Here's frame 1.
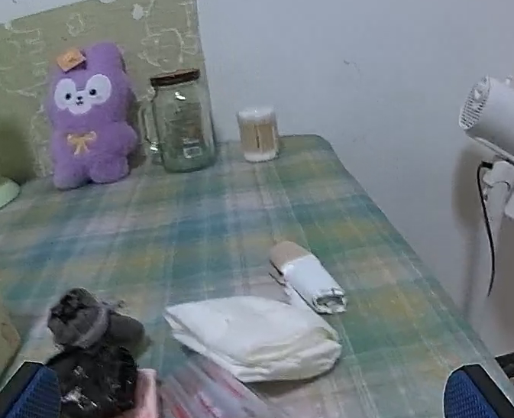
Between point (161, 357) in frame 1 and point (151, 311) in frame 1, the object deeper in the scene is point (151, 311) in frame 1.
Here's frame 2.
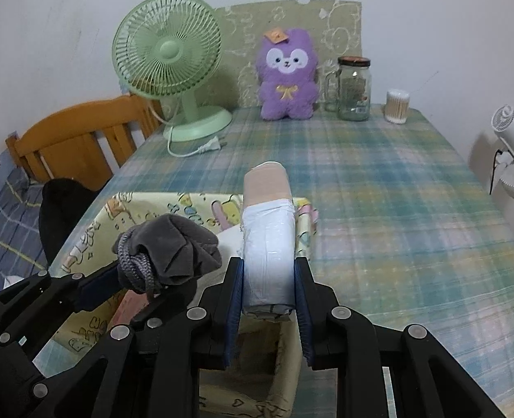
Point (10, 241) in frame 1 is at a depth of 516 millimeters.
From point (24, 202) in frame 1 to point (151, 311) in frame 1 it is 414 millimeters.
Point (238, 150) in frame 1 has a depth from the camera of 732 millimeters.
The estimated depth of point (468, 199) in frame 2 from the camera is 282 millimeters.
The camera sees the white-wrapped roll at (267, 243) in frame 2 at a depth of 122 millimeters.
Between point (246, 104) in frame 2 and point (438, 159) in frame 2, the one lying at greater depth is point (246, 104) in frame 2.
